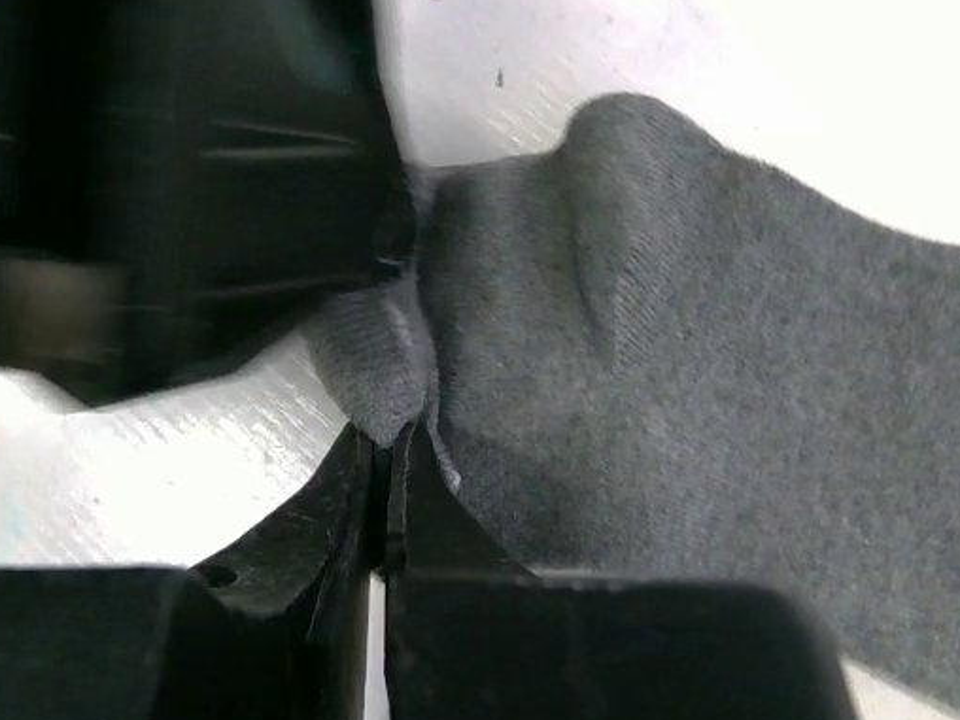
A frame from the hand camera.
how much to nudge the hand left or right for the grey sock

Right: 65 millimetres

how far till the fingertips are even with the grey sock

~14 millimetres

